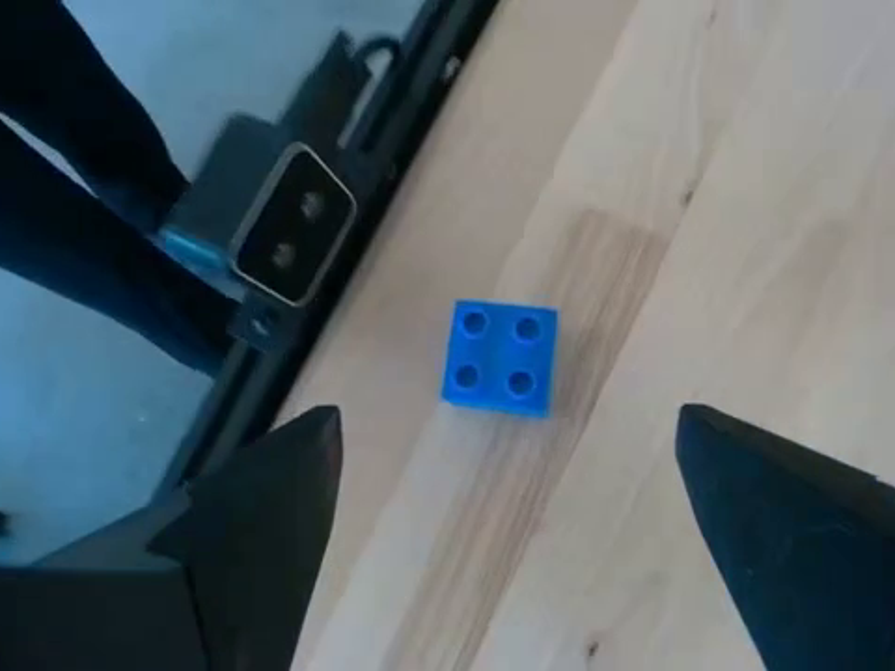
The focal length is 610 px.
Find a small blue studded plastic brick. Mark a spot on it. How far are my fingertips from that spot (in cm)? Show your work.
Where the fingertips would meet: pixel (524, 439), depth ~ 10.9 cm
Small blue studded plastic brick: pixel (504, 334), depth ~ 18.3 cm
Forward = object depth - fingertip depth = 18.3 - 10.9 = 7.4 cm
Right of the fingertips ~ 0.1 cm
Down from the fingertips ~ -1.9 cm
Total distance = sqrt(forward**2 + right**2 + down**2) = sqrt(7.4**2 + 0.1**2 + (-1.9)**2) = 7.6 cm
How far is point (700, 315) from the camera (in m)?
0.193
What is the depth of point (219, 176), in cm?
17.2
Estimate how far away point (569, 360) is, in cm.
19.9
